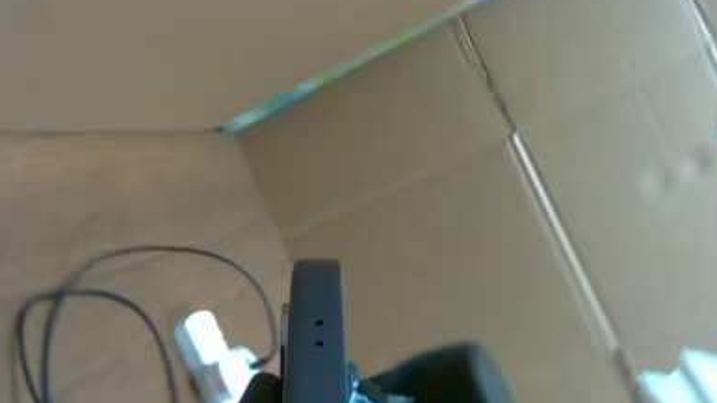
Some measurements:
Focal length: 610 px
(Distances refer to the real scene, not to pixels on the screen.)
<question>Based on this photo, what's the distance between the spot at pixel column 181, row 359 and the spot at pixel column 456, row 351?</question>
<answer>46.7 cm</answer>
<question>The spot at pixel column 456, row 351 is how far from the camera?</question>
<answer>32.4 cm</answer>
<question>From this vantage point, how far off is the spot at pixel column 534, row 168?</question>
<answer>98.0 cm</answer>
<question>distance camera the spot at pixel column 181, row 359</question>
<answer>69.8 cm</answer>
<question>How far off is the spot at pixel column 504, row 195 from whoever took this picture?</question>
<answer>99.3 cm</answer>
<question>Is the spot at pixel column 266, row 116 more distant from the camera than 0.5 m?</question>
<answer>Yes</answer>
